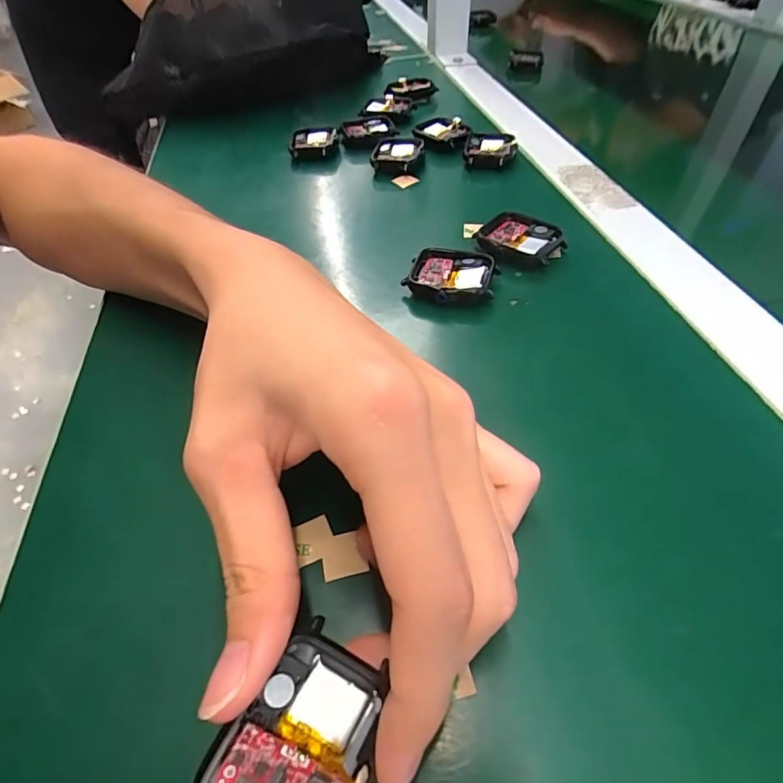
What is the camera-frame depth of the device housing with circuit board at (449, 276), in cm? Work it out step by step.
Opposite edges: (400, 282), (492, 293)
Physical size across the line of sight: about 4.9 cm
Apparent size = sqrt((492 - 400)^2 + (293 - 282)^2) = 93 px
Focal length: about 470 px
Depth = focal length * physical size / apparent size = 470 * 4.9 / 93 = 24.8 cm
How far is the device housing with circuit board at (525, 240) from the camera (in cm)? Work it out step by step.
Opposite edges: (478, 230), (561, 254)
Physical size across the line of sight: about 5.1 cm
Apparent size = sqrt((561 - 478)^2 + (254 - 230)^2) = 86 px
Depth = focal length * physical size / apparent size = 470 * 5.1 / 86 = 27.9 cm
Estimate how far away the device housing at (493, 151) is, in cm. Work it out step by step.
Opposite edges: (463, 151), (517, 151)
Physical size across the line of sight: about 4.1 cm
Apparent size = 517 - 463 = 54 px
Depth = focal length * physical size / apparent size = 470 * 4.1 / 54 = 35.7 cm
